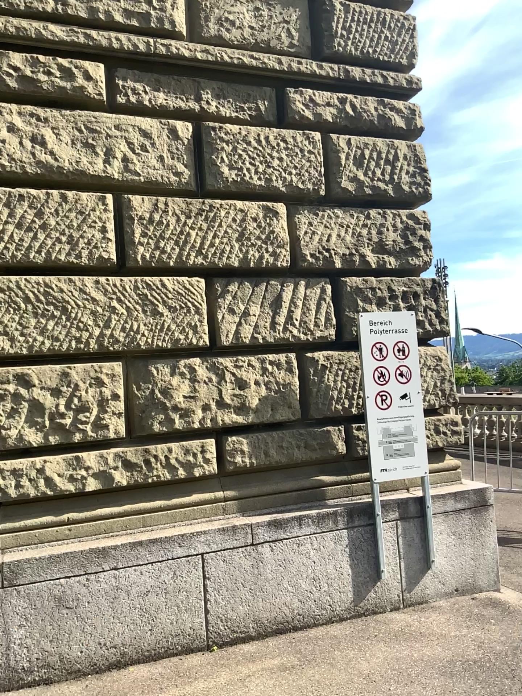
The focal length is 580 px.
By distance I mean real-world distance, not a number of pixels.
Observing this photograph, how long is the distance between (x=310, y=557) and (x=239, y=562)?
0.45 m

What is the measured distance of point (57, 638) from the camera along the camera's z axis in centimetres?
302

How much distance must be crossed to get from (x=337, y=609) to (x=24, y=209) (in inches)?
119

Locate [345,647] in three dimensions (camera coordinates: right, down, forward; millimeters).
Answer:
(470, 1687, 3191)

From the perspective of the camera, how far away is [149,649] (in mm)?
3166

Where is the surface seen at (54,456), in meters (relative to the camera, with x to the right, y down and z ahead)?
(-1.14, 0.65, 3.23)

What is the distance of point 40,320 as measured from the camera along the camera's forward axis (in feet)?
10.7

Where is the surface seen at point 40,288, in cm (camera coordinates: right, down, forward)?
(-124, -30, 328)

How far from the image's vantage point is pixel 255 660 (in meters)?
3.09

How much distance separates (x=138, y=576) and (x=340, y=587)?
1.24 metres

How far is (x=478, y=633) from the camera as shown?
3338 millimetres

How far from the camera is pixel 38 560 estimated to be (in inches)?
119

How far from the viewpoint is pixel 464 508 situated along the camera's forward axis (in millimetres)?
3998

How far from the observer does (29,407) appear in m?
3.19

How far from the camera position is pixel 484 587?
13.0ft
